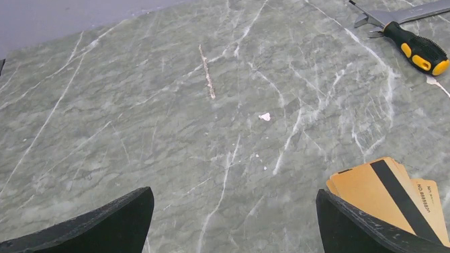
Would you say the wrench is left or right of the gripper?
right
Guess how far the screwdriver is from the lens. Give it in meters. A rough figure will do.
0.29 m
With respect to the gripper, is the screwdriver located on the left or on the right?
right
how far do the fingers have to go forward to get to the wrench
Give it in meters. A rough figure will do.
0.29 m
